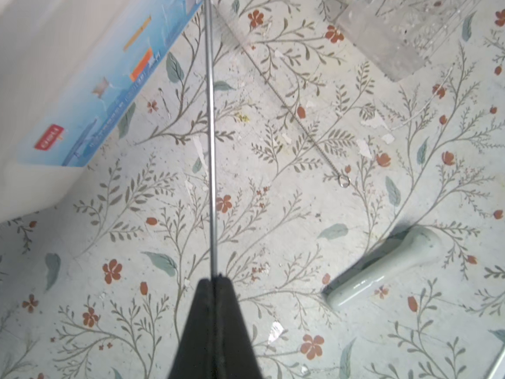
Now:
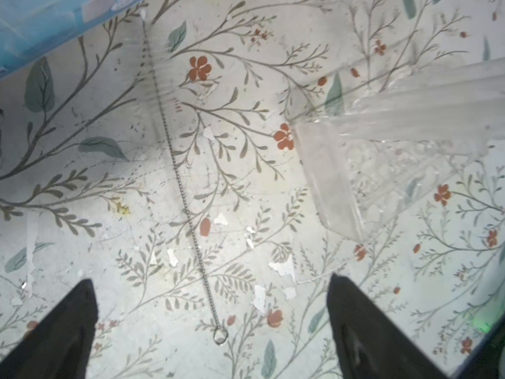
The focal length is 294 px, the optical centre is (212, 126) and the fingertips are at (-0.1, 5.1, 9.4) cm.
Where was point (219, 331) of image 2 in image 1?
[341, 178]
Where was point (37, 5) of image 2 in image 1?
out of view
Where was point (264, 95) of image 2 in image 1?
[307, 14]
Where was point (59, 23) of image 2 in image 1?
[178, 12]
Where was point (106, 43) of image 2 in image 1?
[197, 30]
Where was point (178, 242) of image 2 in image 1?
[287, 127]
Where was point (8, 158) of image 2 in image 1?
[172, 112]
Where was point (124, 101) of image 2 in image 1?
[220, 56]
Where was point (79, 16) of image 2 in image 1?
[184, 7]
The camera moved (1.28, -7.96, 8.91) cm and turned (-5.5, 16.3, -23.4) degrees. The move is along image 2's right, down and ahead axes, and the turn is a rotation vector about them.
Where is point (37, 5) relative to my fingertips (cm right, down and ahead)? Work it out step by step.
Same point in image 1: out of view, so can't triangulate
Estimated depth ≈ 9.2 cm
Right of the camera ≈ -5.5 cm
Down from the camera ≈ -3.5 cm
From the fingertips = (right, down, depth) - fingertips = (-5.5, -3.5, 9.2) - (-0.1, 5.1, 9.4) = (-5.4, -8.6, -0.2) cm
Between the fingers? no
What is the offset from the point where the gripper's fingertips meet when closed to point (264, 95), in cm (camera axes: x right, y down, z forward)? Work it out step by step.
Same point in image 1: (307, 14)
Lens distortion: small, but non-square pixels can throw off triangulation
Estimated depth ≈ 20.2 cm
Right of the camera = (x - centre x) × depth / focal length = (264 - 212) × 20.2 / 294 = 3.6 cm
Down from the camera = (y - centre y) × depth / focal length = (95 - 126) × 20.2 / 294 = -2.1 cm
From the fingertips = (right, down, depth) - fingertips = (3.6, -2.1, 20.2) - (-0.1, 5.1, 9.4) = (3.7, -7.2, 10.8) cm
Between the fingers? no
